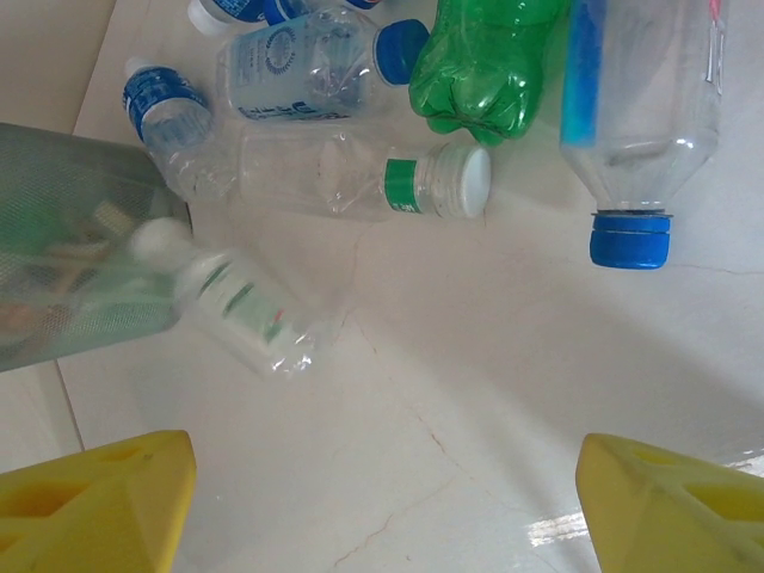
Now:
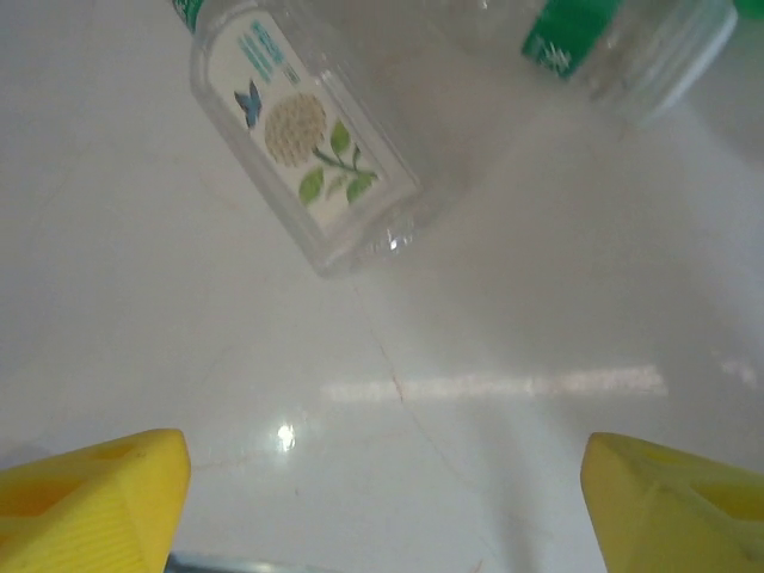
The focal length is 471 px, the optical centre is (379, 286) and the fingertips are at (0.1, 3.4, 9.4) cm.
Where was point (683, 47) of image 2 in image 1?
[450, 175]
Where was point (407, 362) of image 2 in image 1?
[436, 420]
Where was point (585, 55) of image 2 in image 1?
[415, 201]
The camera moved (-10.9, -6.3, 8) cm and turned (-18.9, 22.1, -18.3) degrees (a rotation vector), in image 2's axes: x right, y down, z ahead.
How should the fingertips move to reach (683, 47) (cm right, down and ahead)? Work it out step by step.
Same point in image 1: (450, 175)
Lens distortion: small
With the camera's turn undone = (450, 175) rotated by (18.9, -22.1, 18.3) degrees = (329, -7)
Disparity in x = 329 − 683 = -354 px
Pixels from centre = 329 − 379 = -50 px
Depth = (focal length × move right − pixels from centre × move ahead) / disparity = (471 × (-10.9) − (-50) × 8) / (-354) = (-5133.9 − (-400)) / (-354) = -4733.9 / (-354) = 13.4 cm
Right of the camera ≈ 8.8 cm
Down from the camera ≈ -6.9 cm
From the fingertips = (right, down, depth) − fingertips = (8.8, -6.9, 13.4) − (0.1, 3.4, 9.4) = (8.7, -10.3, 4.0) cm
Would closing now pinch that exact spot? no
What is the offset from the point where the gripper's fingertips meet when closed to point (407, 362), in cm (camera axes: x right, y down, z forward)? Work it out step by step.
Same point in image 1: (436, 420)
Lens distortion: small
With the camera's turn undone = (436, 420) rotated by (18.9, -22.1, 18.3) degrees = (233, 245)
Disparity in x = 233 − 407 = -174 px
Pixels from centre = 233 − 379 = -146 px
Depth = (focal length × move right − pixels from centre × move ahead) / disparity = (471 × (-10.9) − (-146) × 8) / (-174) = (-5133.9 − (-1168)) / (-174) = -3965.9 / (-174) = 22.8 cm
Right of the camera = (x − centre x) × depth / focal length = (407 − 379) × 22.8 / 471 = 1.4 cm
Down from the camera = (y − centre y) × depth / focal length = (362 − 286) × 22.8 / 471 = 3.7 cm
From the fingertips = (right, down, depth) − fingertips = (1.4, 3.7, 22.8) − (0.1, 3.4, 9.4) = (1.3, 0.3, 13.4) cm
Would closing now pinch that exact spot? no
